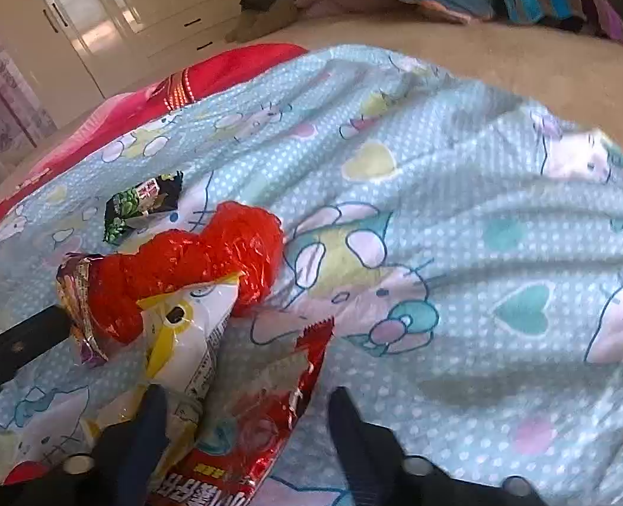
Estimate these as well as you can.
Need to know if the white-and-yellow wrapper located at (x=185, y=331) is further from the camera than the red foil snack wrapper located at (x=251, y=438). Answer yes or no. Yes
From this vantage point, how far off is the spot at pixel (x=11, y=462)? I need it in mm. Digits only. 137
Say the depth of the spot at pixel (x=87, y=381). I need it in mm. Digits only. 180
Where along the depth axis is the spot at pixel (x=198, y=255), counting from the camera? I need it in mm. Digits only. 193
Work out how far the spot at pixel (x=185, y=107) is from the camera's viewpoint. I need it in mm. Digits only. 429
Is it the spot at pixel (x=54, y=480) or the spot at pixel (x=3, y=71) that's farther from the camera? spot at pixel (x=3, y=71)
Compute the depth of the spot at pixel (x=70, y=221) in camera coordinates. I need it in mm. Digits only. 322
